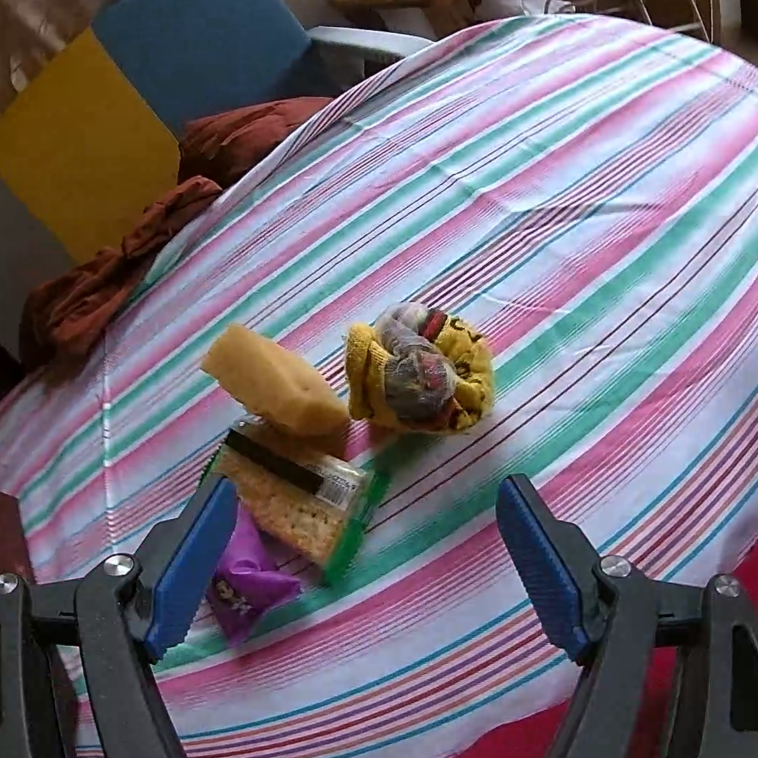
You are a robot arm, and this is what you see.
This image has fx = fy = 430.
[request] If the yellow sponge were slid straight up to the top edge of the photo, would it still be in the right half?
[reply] no
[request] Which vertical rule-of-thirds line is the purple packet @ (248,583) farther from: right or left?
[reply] right
